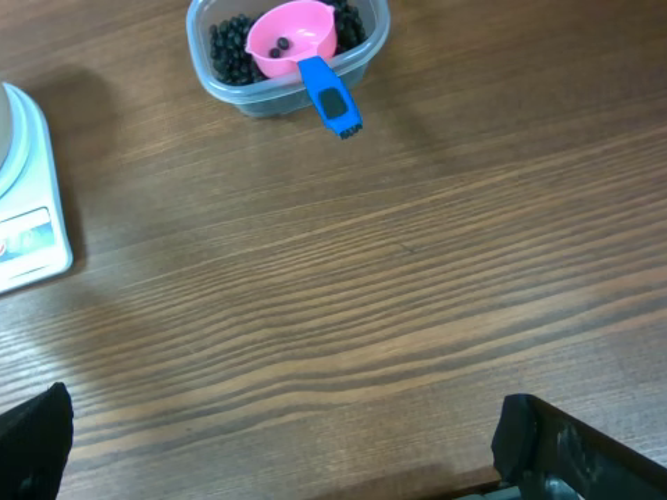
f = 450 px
Can you tell how far the spot at (x=271, y=282) is from the camera?
A) 135.8 cm B) 72.7 cm C) 39.0 cm D) 20.9 cm
Answer: C) 39.0 cm
From where this photo was taken, how far away is the spot at (x=421, y=50)?
A) 26.8 cm B) 42.7 cm
Answer: B) 42.7 cm
need distance the spot at (x=118, y=243) to the spot at (x=271, y=282)
A) 27.4 cm B) 15.1 cm
Answer: B) 15.1 cm
Going by depth from the camera, is the spot at (x=421, y=404) the nearer one relative to the spot at (x=648, y=34)?
A) Yes B) No
Answer: A) Yes
